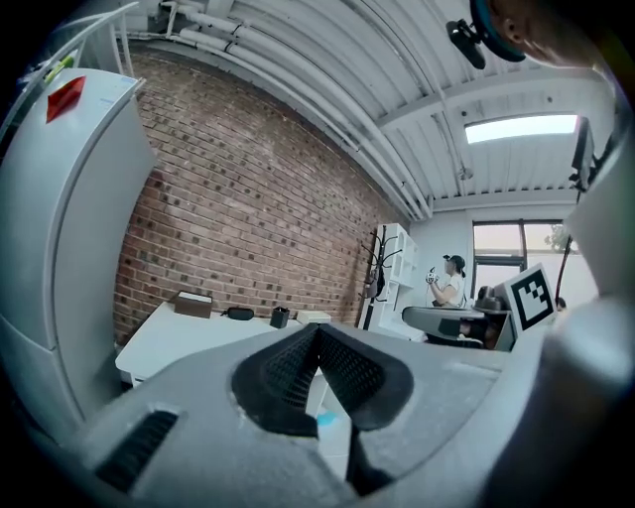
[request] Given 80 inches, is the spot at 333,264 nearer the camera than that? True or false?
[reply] True.
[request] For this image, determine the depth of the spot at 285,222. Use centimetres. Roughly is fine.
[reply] ~110 centimetres.
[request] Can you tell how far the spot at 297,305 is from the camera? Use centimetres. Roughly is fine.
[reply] ~118 centimetres.
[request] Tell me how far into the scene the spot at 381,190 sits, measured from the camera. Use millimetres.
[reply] ~2012 millimetres.
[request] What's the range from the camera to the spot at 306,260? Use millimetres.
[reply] ~1225 millimetres.
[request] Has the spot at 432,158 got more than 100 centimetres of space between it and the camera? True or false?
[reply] True.
